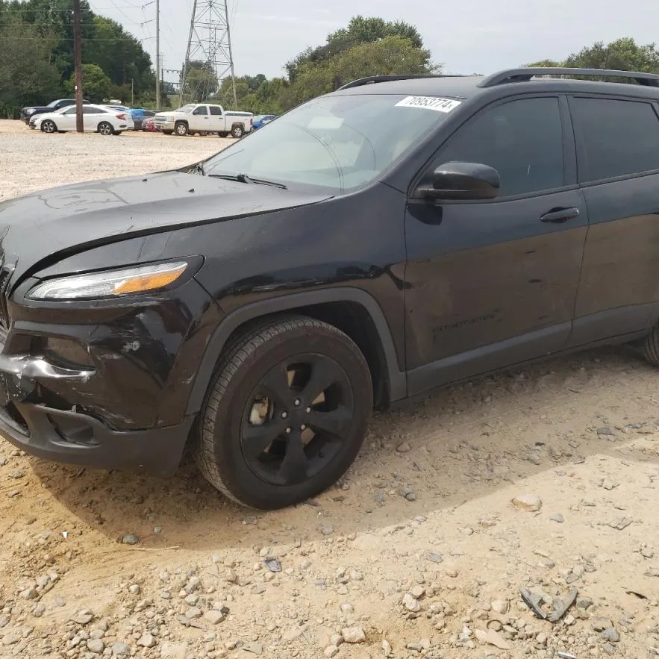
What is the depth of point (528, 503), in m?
3.10
